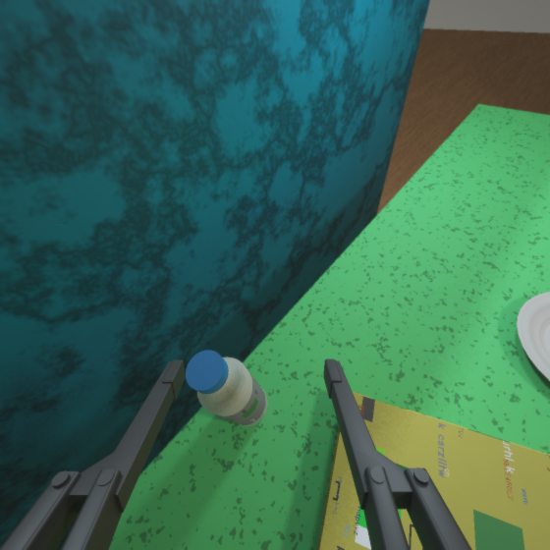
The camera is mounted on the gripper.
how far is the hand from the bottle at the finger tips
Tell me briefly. The bottle is 3.0 inches away.
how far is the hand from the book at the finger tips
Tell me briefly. The book is 9.3 inches away.
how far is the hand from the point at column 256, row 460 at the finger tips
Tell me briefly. The point at column 256, row 460 is 8.2 inches away.
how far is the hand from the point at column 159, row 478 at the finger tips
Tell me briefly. The point at column 159, row 478 is 10.0 inches away.
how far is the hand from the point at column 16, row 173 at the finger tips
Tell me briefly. The point at column 16, row 173 is 11.3 inches away.
